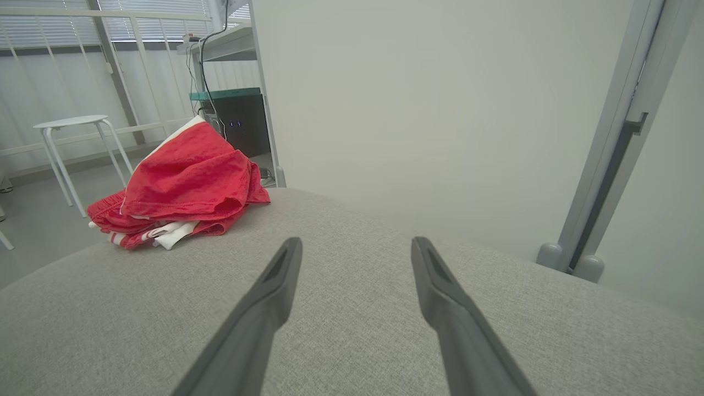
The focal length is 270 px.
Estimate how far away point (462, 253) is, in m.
0.324
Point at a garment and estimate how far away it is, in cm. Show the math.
Position in the image: (194, 185)
Edges: (143, 160), (207, 234)
Apparent span = sqrt((207 - 143)^2 + (234 - 160)^2) = 98 px
Physical span ≈ 12.1 cm
Depth = focal length * physical span / apparent span = 270 * 12.1 / 98 = 33.3 cm
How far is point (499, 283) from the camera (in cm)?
26.9
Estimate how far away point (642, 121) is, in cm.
39.9
